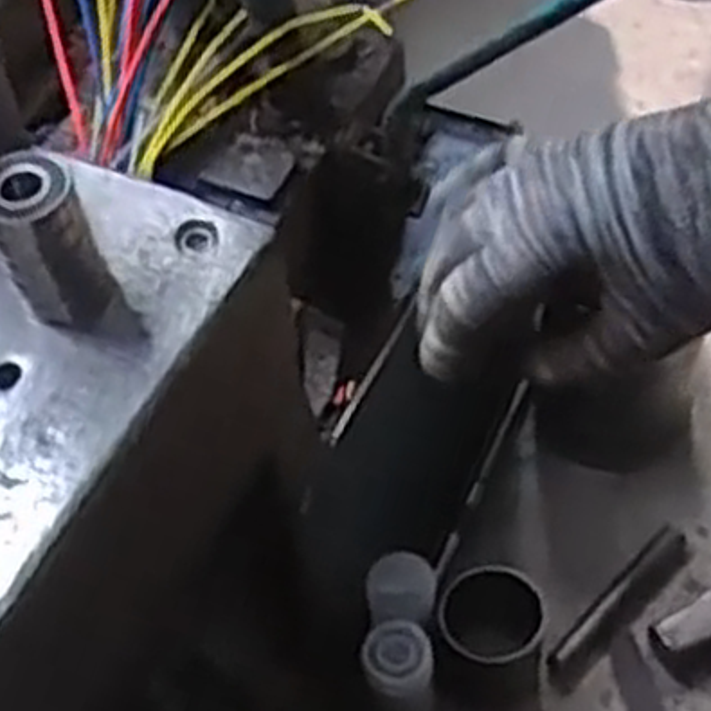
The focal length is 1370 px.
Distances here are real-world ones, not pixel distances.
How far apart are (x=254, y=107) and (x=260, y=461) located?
21.8 centimetres

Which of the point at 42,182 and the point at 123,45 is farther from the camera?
the point at 123,45

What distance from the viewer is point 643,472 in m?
1.018

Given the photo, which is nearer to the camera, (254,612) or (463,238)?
(463,238)

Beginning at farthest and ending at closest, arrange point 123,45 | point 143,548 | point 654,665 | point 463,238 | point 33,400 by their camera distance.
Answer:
point 654,665, point 143,548, point 123,45, point 33,400, point 463,238

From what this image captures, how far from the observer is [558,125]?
4.372 ft

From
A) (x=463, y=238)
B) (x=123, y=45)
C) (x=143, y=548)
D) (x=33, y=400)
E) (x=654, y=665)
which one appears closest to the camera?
(x=463, y=238)

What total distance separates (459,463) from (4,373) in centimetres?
49.9

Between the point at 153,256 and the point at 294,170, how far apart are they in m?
0.168

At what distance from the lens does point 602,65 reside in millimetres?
1313

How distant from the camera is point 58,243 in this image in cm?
56.1

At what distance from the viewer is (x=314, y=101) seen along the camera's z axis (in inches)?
30.90

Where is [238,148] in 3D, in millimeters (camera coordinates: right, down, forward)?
(-64, -112, 767)

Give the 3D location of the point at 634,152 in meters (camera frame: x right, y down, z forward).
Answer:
(0.096, -0.069, 0.475)

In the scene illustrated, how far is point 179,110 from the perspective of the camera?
749 mm

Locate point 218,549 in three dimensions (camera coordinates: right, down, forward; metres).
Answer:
(-0.087, 0.123, 0.862)

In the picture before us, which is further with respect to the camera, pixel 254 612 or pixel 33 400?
pixel 254 612

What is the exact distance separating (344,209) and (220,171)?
0.149 m

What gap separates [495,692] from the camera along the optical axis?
903 millimetres

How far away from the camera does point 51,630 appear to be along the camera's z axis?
0.829 meters

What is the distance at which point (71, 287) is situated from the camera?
0.576 metres

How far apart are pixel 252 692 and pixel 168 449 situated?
0.169m

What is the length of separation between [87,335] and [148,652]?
0.333 m
